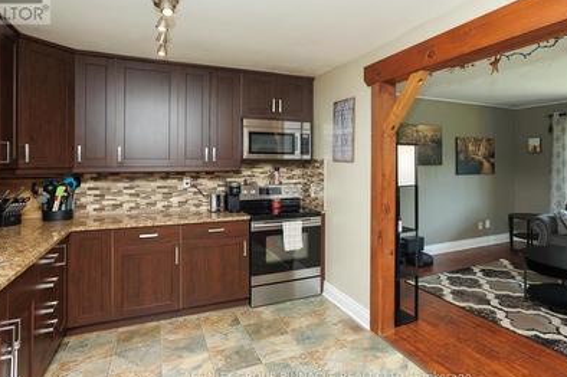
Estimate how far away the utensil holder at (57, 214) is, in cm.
301.3
